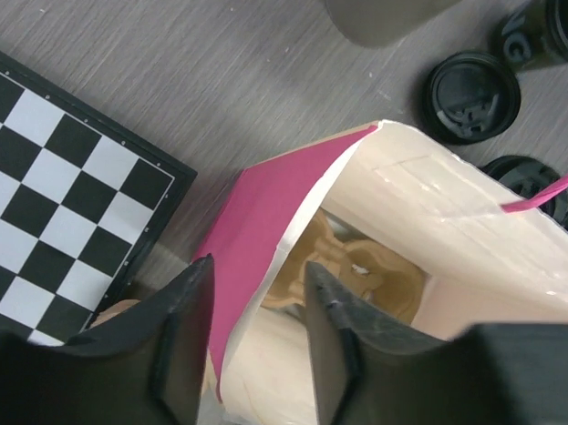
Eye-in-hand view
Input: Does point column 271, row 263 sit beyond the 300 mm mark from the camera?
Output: No
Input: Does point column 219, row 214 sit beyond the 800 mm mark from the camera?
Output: No
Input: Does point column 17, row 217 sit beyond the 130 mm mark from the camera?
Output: Yes
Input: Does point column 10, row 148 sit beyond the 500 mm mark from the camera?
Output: No
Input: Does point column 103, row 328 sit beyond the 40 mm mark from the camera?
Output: Yes
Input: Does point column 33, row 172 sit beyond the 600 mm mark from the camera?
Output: No
